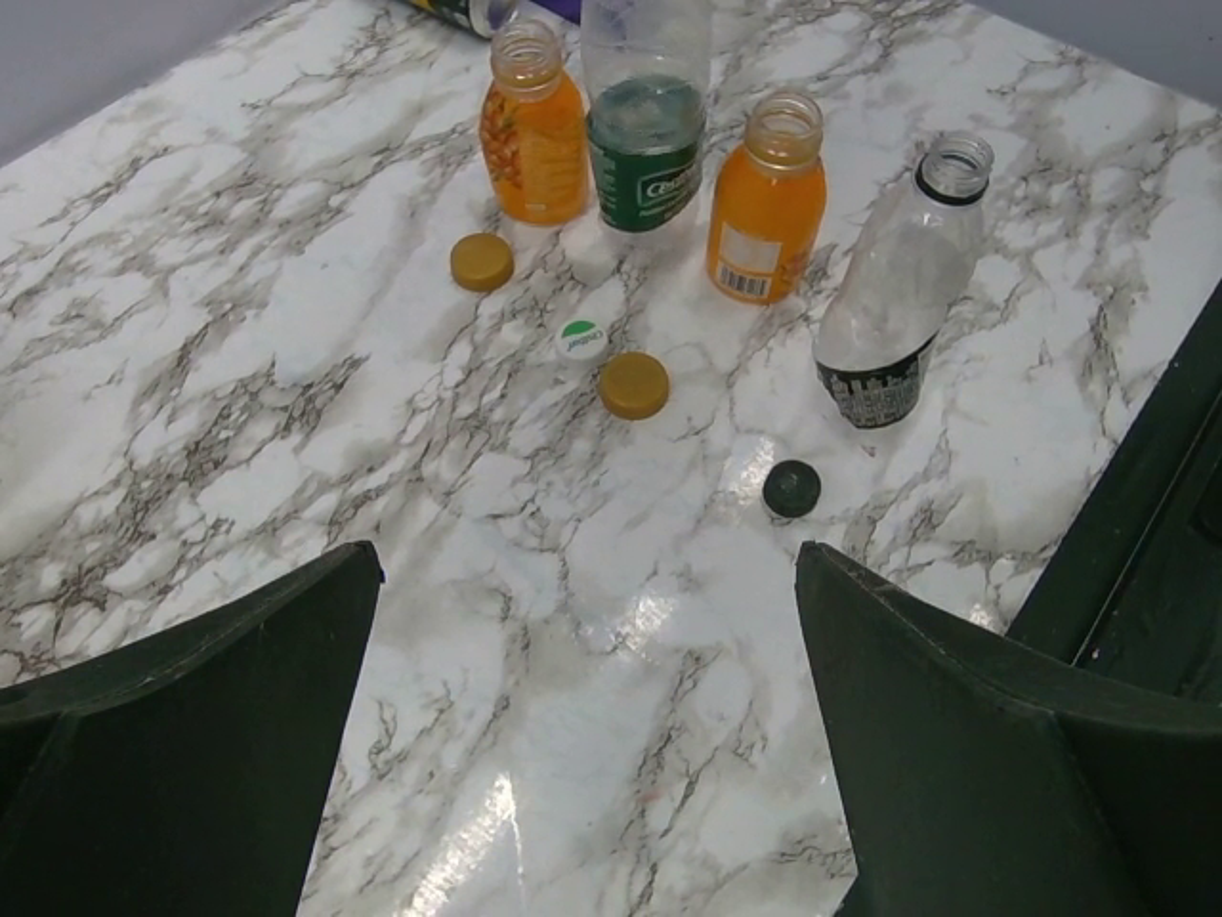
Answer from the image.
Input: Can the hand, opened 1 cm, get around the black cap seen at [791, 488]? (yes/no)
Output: no
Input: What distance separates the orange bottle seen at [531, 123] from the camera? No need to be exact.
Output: About 43 cm from the camera.
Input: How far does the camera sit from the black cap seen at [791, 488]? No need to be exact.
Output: Close to 40 cm.
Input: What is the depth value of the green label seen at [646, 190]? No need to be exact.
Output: 41 cm.
